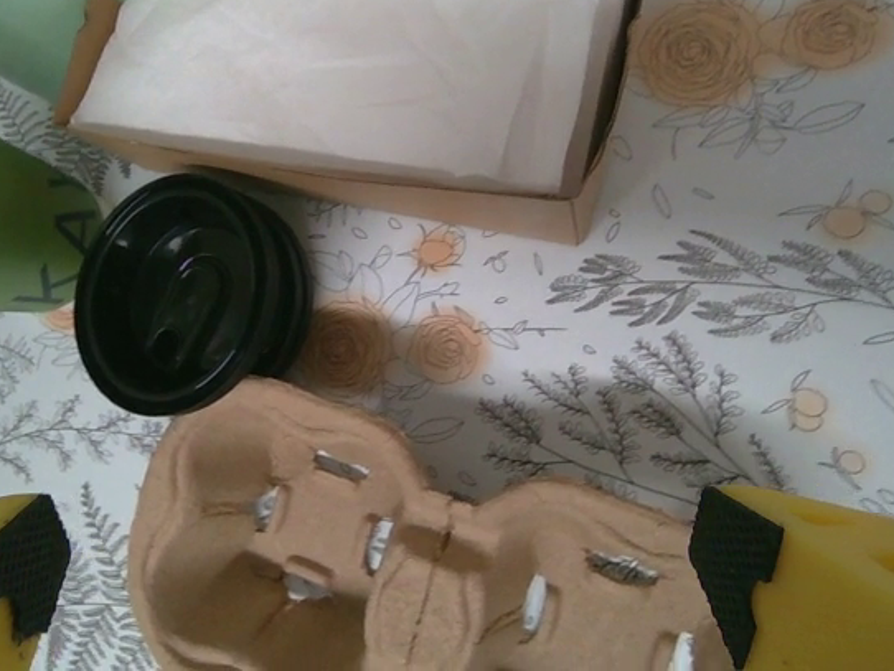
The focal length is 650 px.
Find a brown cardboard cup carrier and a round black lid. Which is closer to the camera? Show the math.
Brown cardboard cup carrier: pixel (418, 541), depth: about 19.9 cm
Round black lid: pixel (188, 294), depth: about 25.3 cm
Compare the depths: 19.9 < 25.3
Closer: brown cardboard cup carrier
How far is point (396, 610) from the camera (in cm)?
19.4
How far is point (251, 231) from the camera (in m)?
0.228
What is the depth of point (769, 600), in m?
0.078
